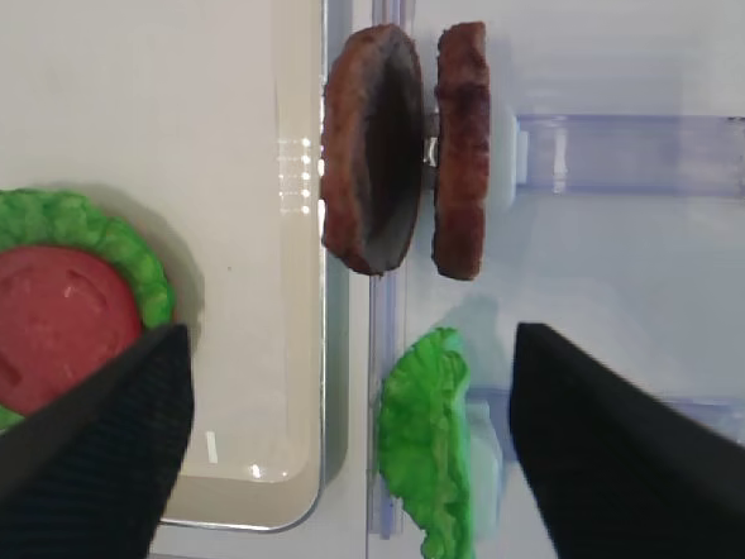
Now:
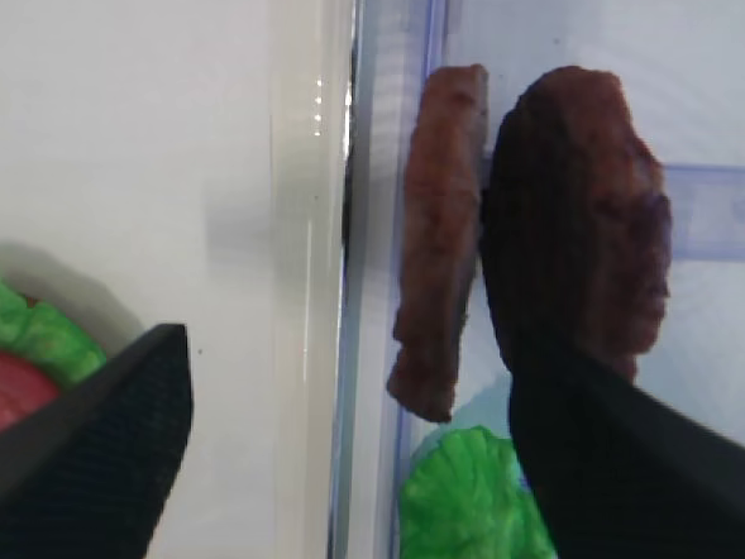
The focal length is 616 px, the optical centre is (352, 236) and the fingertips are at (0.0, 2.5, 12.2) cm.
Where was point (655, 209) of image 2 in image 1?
[474, 91]
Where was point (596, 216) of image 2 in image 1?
[439, 101]
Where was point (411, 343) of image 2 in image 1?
[328, 199]
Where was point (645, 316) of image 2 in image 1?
[474, 167]
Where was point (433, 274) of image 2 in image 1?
[336, 145]
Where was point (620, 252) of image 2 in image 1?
[451, 121]
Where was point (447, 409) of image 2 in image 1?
[361, 250]
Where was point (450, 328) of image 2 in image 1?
[351, 184]
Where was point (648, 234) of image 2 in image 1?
[468, 107]
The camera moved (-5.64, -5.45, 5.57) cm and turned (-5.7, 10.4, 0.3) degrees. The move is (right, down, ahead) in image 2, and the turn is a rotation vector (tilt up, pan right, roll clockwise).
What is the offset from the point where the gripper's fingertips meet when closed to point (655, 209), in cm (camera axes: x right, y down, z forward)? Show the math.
In image 1: (474, 91)
Lens distortion: small
Without the rotation = (474, 91) rotated by (5.7, -10.4, -0.3) degrees = (361, 28)
Parallax in x = 361 - 655 = -294 px
Pixels from centre = 361 - 352 = 9 px
Depth = (focal length * move right - pixels from centre * move ahead) / parallax = (616 * (-5.64) - 9 * 5.57) / (-294) = (-3474.24 - 50.13) / (-294) = -3524.37 / (-294) = 12.0 cm
Right of the camera = (x - centre x) * depth / focal length = (655 - 352) * 12.0 / 616 = 5.9 cm
Down from the camera = (y - centre y) * depth / focal length = (209 - 236) * 12.0 / 616 = -0.5 cm
From the fingertips = (right, down, depth) - fingertips = (5.9, -0.5, 12.0) - (0.0, 2.5, 12.2) = (5.9, -3.0, -0.2) cm
Between the fingers? no
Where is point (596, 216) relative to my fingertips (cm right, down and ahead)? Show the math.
In image 1: (439, 101)
Lens distortion: small
Without the rotation = (439, 101) rotated by (5.7, -10.4, -0.3) degrees = (326, 36)
Parallax in x = 326 - 596 = -270 px
Pixels from centre = 326 - 352 = -26 px
Depth = (focal length * move right - pixels from centre * move ahead) / parallax = (616 * (-5.64) - (-26) * 5.57) / (-270) = (-3474.24 - (-144.82)) / (-270) = -3329.42 / (-270) = 12.3 cm
Right of the camera = (x - centre x) * depth / focal length = (596 - 352) * 12.3 / 616 = 4.9 cm
Down from the camera = (y - centre y) * depth / focal length = (216 - 236) * 12.3 / 616 = -0.4 cm
From the fingertips = (right, down, depth) - fingertips = (4.9, -0.4, 12.3) - (0.0, 2.5, 12.2) = (4.9, -2.9, 0.1) cm
Between the fingers? no
